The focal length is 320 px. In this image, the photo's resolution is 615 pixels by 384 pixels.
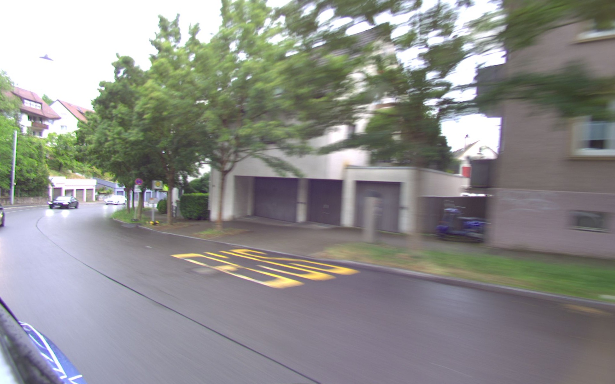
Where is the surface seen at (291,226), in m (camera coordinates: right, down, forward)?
(-0.60, 1.76, 16.43)

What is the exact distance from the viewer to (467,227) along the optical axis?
10.6 metres

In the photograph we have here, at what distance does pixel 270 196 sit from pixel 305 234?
5.98 m

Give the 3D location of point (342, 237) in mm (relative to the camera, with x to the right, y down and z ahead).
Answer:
(1565, 1786, 12586)

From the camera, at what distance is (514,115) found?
30.4ft

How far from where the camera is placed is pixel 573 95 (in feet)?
21.8

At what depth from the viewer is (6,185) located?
1486 inches

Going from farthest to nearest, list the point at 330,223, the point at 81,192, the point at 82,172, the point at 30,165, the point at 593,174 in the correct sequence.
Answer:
1. the point at 82,172
2. the point at 81,192
3. the point at 30,165
4. the point at 330,223
5. the point at 593,174

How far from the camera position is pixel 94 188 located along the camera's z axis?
63.5m

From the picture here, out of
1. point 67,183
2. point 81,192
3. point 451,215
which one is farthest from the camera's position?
point 81,192

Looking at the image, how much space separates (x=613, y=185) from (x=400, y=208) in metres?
6.62

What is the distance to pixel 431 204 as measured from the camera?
12.4 m

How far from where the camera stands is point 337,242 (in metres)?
11.6

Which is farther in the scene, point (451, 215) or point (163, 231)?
point (163, 231)

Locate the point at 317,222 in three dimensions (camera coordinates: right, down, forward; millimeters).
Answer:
(781, 1595, 16528)

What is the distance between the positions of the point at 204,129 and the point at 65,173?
63008mm

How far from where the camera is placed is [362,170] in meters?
14.4

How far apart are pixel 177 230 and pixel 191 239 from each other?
3.63 metres

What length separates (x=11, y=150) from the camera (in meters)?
39.2

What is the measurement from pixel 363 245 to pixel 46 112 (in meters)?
76.8

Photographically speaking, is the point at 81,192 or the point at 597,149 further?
the point at 81,192

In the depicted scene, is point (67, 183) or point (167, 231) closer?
point (167, 231)

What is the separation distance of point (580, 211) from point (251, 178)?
1404cm
